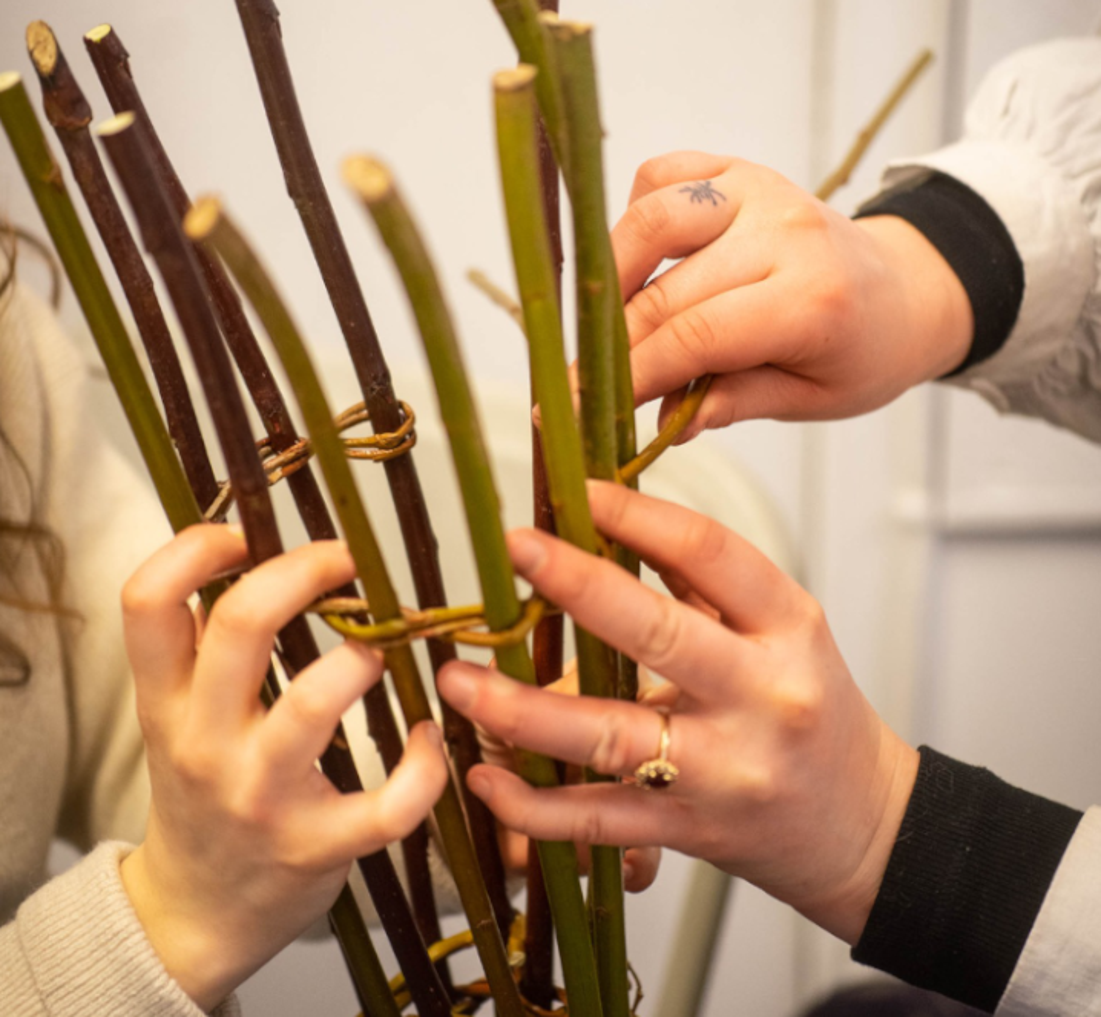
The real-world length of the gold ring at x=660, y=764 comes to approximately 0.027 m.
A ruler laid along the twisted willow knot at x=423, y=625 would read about 0.076 m.
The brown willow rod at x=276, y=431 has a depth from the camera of 0.485 m.
